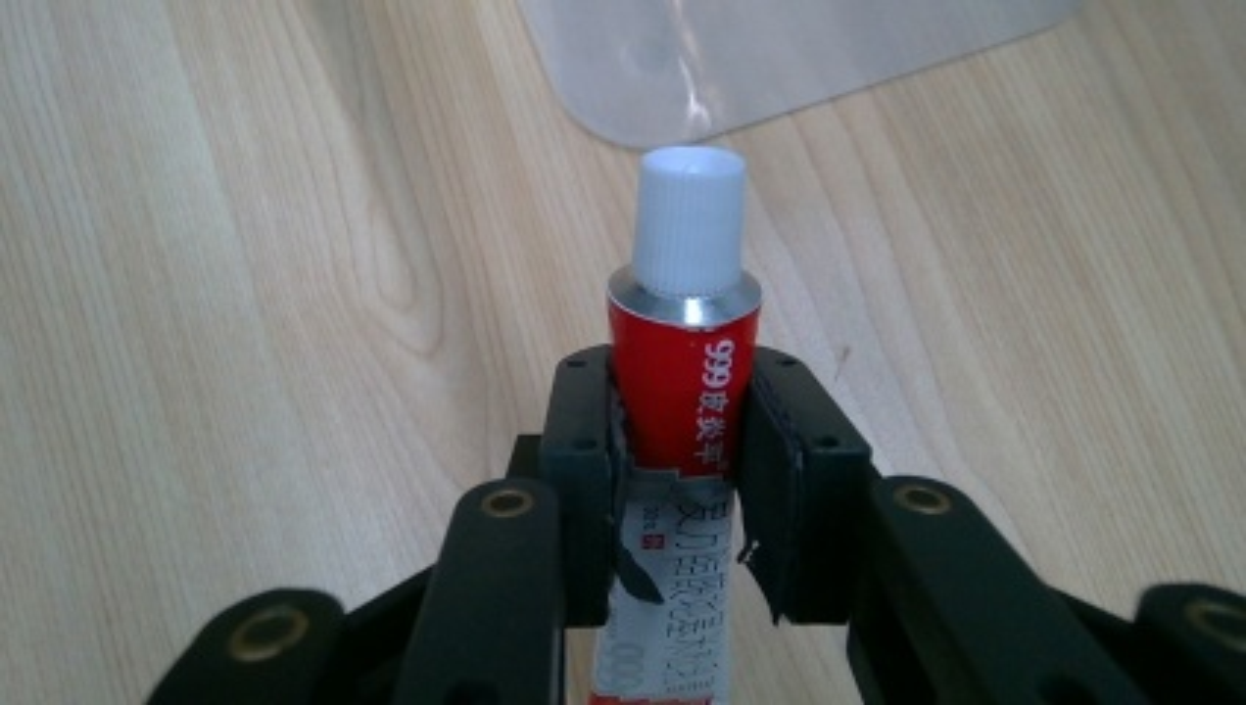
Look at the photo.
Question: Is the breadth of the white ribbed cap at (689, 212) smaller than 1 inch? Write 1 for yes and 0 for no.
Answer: 1

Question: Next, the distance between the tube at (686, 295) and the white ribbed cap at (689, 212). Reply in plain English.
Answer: The straight-line distance between the tube at (686, 295) and the white ribbed cap at (689, 212) is 1.1 centimetres.

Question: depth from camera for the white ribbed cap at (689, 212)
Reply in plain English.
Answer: The white ribbed cap at (689, 212) sits 8.2 centimetres from the camera.

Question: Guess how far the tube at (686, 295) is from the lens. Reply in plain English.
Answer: The range from the camera to the tube at (686, 295) is 8.6 centimetres.

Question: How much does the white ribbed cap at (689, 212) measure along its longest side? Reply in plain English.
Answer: Measured end to end, the white ribbed cap at (689, 212) is approximately 1.9 centimetres.

